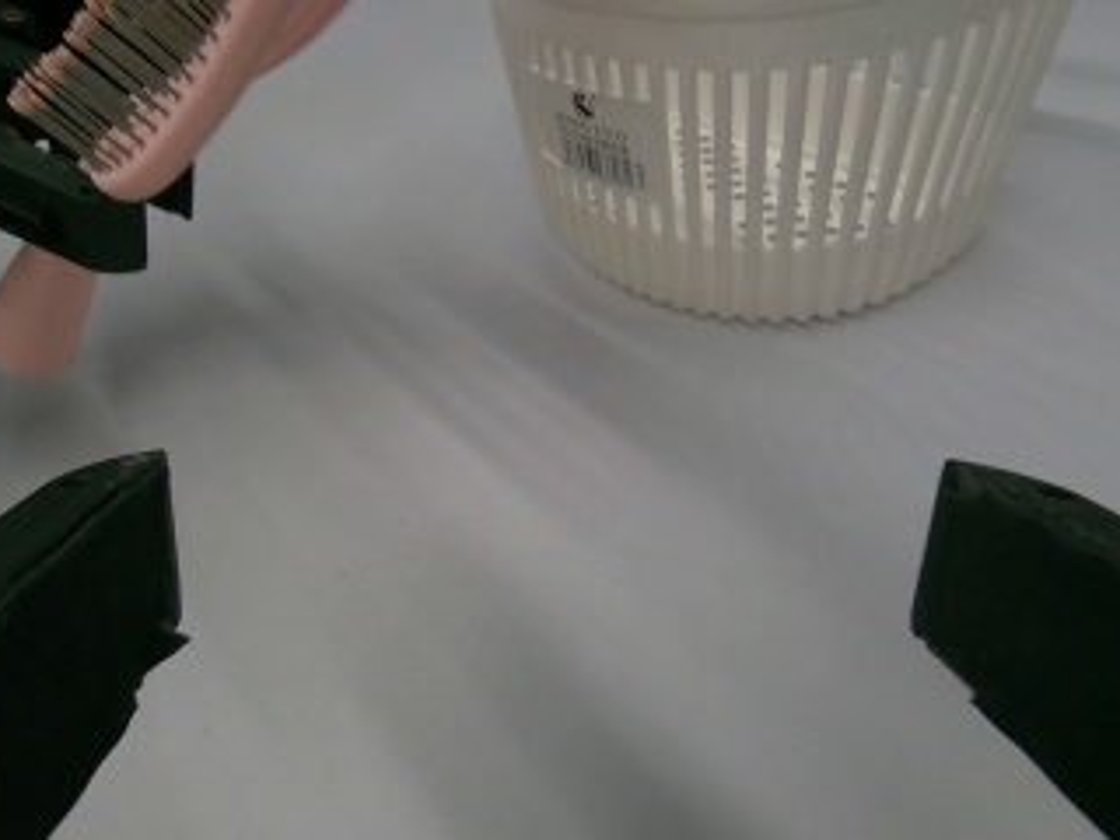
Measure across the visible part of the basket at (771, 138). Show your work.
Real span ≈ 12.7 cm
Edges: (533, 161), (1002, 161)
Span in pixels = 1002 - 533 = 469 px
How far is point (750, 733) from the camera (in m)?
0.157
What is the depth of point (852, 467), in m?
0.190
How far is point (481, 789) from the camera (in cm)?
16.4
